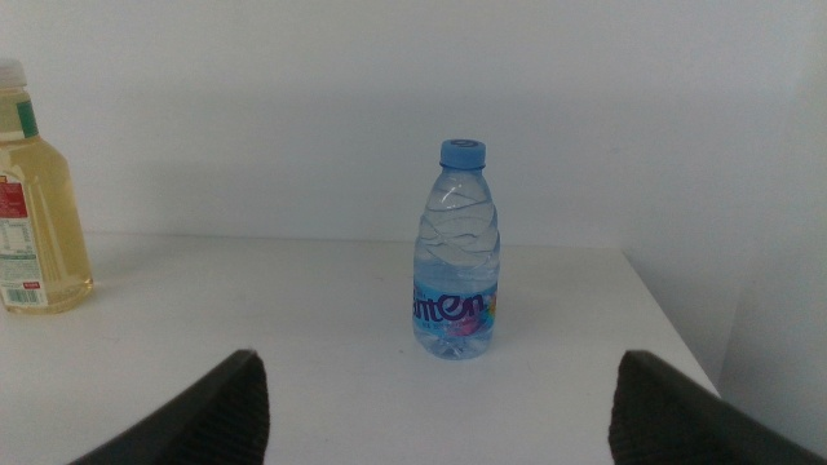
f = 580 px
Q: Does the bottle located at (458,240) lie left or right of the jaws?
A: Right
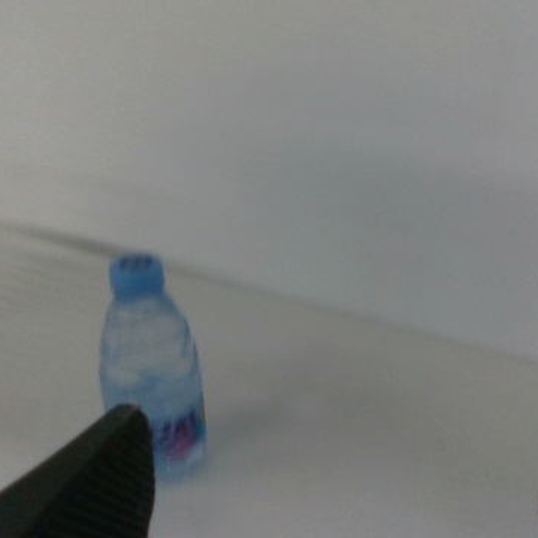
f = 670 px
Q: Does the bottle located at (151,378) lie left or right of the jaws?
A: Left
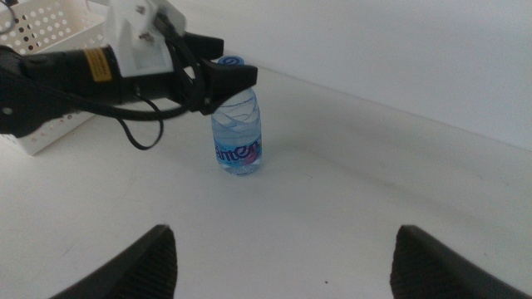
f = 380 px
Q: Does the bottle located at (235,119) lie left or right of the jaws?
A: Left
